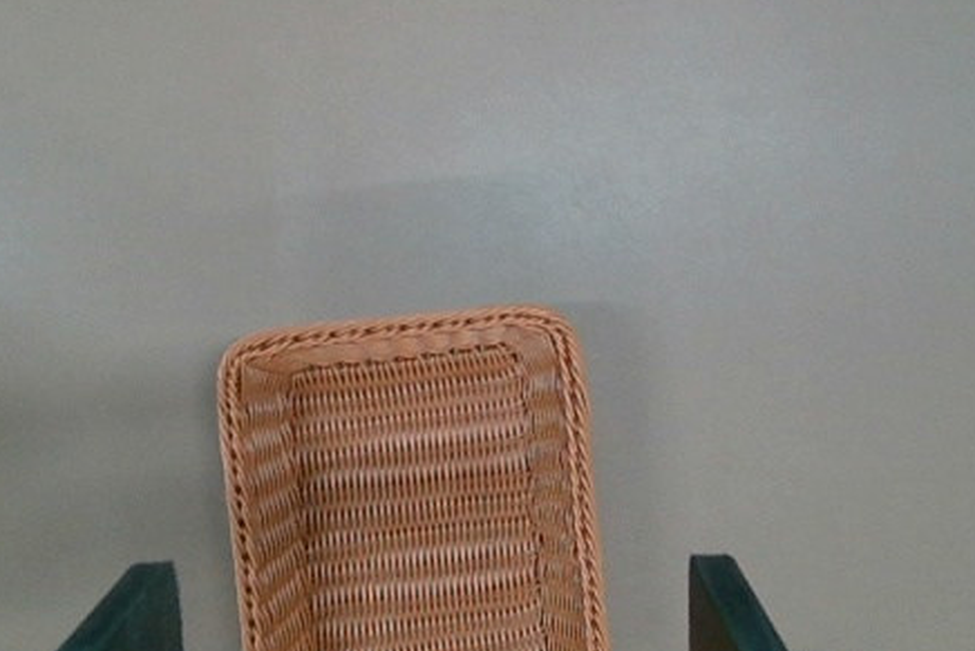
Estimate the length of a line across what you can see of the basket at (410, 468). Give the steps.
Physical size ≈ 24.4 cm
Opposite edges: (238, 576), (599, 544)
Size in pixels = √((599 − 238)² + (576 − 544)²) = 362 px
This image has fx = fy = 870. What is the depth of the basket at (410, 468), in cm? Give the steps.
Depth = focal length × physical size / size in pixels = 870 × 24.4 / 362 = 58.6 cm
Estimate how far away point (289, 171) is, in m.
0.637
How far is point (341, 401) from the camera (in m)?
0.636
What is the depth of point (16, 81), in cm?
63.1
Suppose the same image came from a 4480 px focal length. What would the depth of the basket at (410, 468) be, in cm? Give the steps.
Depth = focal length × physical size / size in pixels = 4480 × 24.4 / 362 = 302.0 cm
